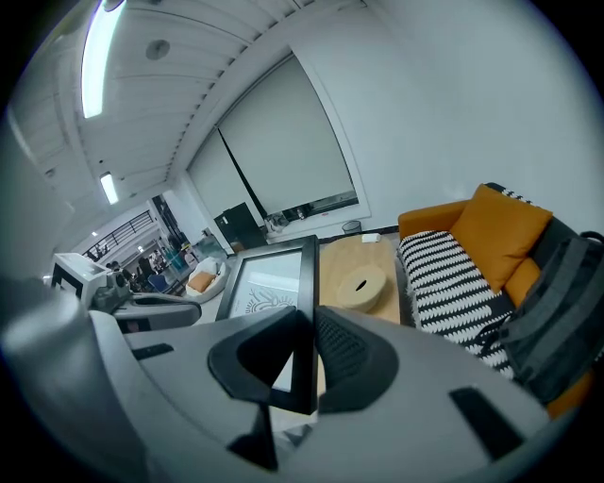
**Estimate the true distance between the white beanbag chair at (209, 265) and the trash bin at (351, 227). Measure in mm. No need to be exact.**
2550

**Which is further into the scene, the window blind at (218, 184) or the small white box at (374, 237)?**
window blind

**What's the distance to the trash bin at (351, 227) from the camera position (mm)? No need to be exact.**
1638

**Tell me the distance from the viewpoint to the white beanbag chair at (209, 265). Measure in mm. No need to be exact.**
2380

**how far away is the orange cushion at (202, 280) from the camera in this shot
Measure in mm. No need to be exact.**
2098

